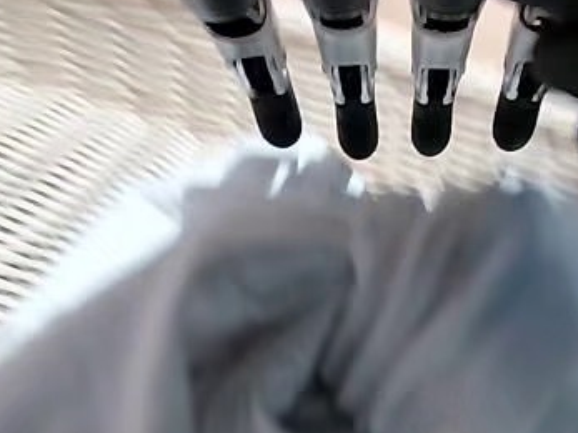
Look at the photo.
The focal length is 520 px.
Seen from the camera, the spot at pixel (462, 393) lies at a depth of 0.13 m.
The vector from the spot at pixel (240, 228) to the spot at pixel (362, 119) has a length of 0.05 m.
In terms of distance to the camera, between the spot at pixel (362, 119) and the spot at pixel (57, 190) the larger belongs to the spot at pixel (57, 190).
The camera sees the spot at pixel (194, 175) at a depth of 0.25 m.
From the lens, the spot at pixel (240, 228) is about 0.16 m away.
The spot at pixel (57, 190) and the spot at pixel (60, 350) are 0.13 m apart.
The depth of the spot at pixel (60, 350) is 0.13 m.
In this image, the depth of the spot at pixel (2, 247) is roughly 0.22 m.
